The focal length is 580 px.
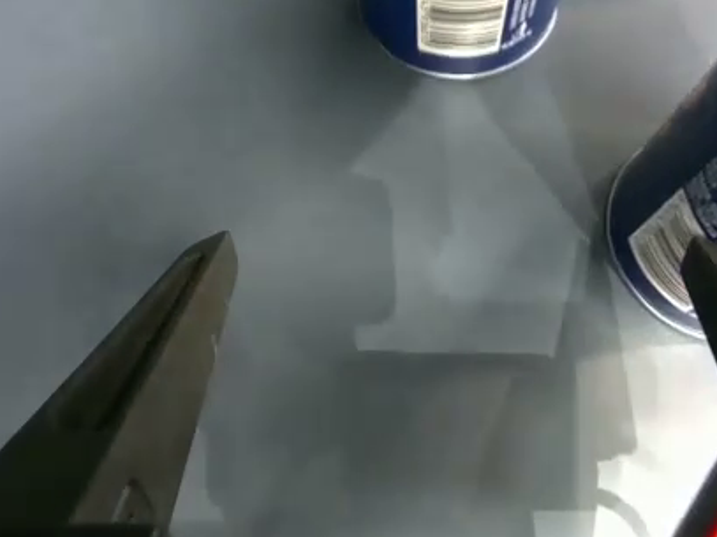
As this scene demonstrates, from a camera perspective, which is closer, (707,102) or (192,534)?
(707,102)

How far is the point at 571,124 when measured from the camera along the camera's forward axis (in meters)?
0.175

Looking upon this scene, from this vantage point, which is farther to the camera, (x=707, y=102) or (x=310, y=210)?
(x=310, y=210)

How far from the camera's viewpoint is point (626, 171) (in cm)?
15.4

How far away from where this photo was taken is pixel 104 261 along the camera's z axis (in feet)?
0.592

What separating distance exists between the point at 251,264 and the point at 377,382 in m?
0.051

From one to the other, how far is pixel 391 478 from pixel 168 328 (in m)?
0.080

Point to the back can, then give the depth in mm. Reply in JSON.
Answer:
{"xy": [457, 7], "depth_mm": 155}

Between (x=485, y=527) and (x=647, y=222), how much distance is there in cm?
8.7

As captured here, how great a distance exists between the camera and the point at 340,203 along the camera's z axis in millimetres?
177

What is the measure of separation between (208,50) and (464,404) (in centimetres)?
14.2

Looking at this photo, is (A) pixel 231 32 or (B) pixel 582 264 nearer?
(B) pixel 582 264

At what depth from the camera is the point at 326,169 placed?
0.594ft

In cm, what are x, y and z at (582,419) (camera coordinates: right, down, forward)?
(6.0, 4.0, 14.8)

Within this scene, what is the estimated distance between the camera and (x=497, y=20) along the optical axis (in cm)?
16.0

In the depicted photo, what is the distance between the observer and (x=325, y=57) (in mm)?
193

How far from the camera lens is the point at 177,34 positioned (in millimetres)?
203

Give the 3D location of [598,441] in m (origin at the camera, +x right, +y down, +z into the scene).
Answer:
(0.063, 0.046, 0.146)
